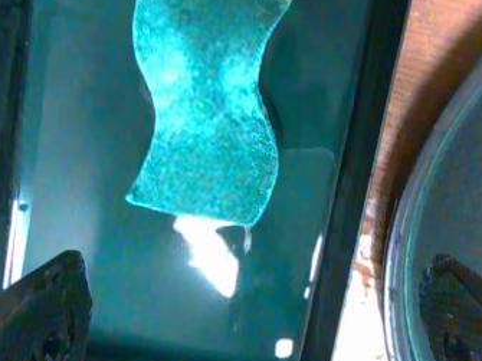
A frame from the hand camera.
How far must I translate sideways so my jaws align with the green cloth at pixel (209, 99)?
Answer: left 2.1 centimetres
